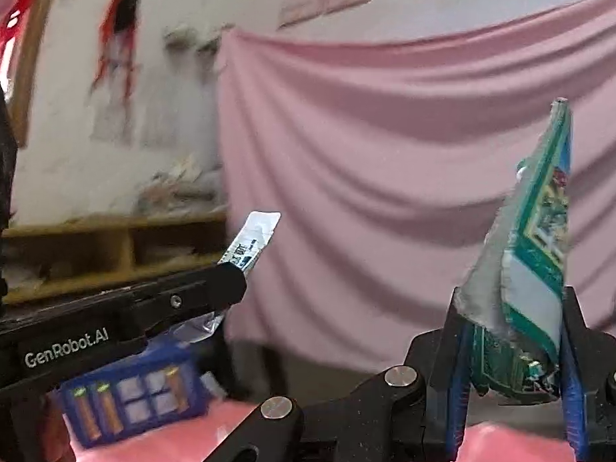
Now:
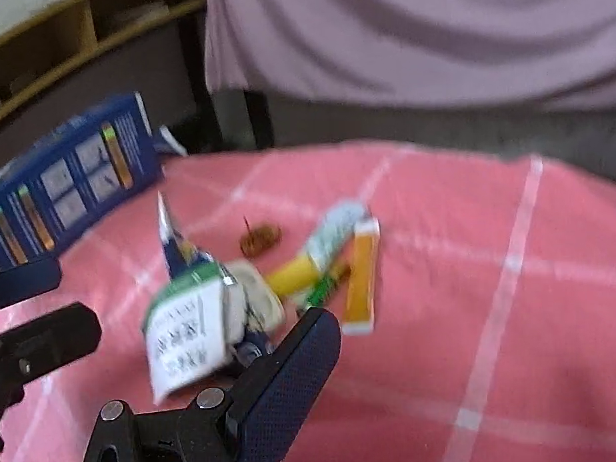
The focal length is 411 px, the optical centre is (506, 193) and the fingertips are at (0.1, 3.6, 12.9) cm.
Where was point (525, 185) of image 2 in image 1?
[473, 442]
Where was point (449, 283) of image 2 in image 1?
out of view
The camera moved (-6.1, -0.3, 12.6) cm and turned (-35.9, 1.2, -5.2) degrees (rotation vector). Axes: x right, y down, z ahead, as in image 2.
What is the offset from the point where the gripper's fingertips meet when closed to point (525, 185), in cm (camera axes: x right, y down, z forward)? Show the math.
In image 1: (473, 442)
Lens distortion: too large to triangulate
Depth ≈ 27.8 cm
Right of the camera = (x - centre x) * depth / focal length = (525 - 506) * 27.8 / 411 = 1.3 cm
Down from the camera = (y - centre y) * depth / focal length = (185 - 193) * 27.8 / 411 = -0.5 cm
Offset = (right, down, depth) - fingertips = (1.3, -0.5, 27.8) - (0.1, 3.6, 12.9) = (1.2, -4.1, 14.9) cm
Between the fingers? no
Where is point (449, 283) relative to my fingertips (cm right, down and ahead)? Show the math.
In image 1: out of view, so can't triangulate
Depth ≈ 20.5 cm
Right of the camera = (x - centre x) * depth / focal length = (449 - 506) * 20.5 / 411 = -2.8 cm
Down from the camera = (y - centre y) * depth / focal length = (283 - 193) * 20.5 / 411 = 4.5 cm
Offset = (right, down, depth) - fingertips = (-2.8, 4.5, 20.5) - (0.1, 3.6, 12.9) = (-2.9, 0.9, 7.6) cm
Between the fingers? no
